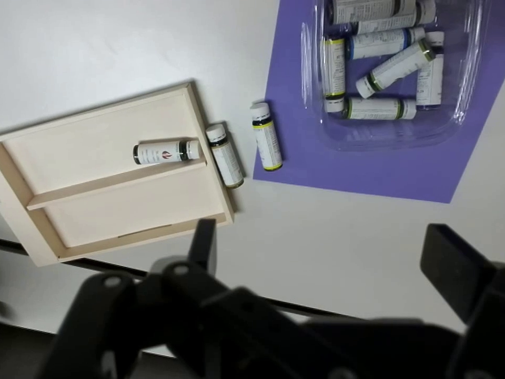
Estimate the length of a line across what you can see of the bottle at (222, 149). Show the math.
Physical size ≈ 8.1 cm
Opposite edges: (213, 124), (236, 187)
Apparent size = √((236 - 213)² + (187 - 124)²) = 67 px
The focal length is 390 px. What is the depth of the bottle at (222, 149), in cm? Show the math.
Distance from the camera = focal length × physical size / apparent size = 390 × 8.1 / 67 = 47.1 cm
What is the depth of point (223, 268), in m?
0.563
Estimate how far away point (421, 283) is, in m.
0.573
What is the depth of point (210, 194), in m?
0.500
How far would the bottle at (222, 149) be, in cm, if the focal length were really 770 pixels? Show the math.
Distance from the camera = focal length × physical size / apparent size = 770 × 8.1 / 67 = 93.1 cm
